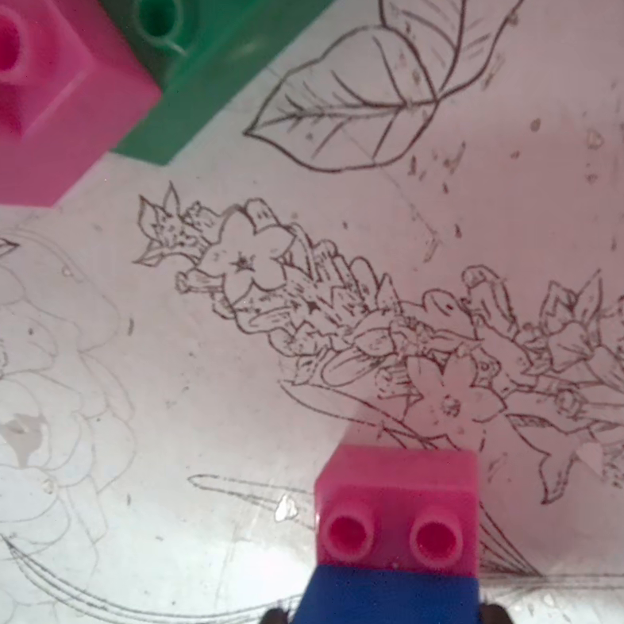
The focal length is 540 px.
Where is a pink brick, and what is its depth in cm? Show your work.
Pixel: (398, 501)
Opposite edges: (316, 505), (478, 514)
Span in the image = sqrt((478 - 316)^2 + (514 - 505)^2) = 162 px
Real span ≈ 3.2 cm
Depth = focal length * real span / span in the image = 540 * 3.2 / 162 = 10.7 cm
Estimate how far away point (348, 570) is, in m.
0.103
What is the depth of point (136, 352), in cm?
12.6
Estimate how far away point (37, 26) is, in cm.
7.8
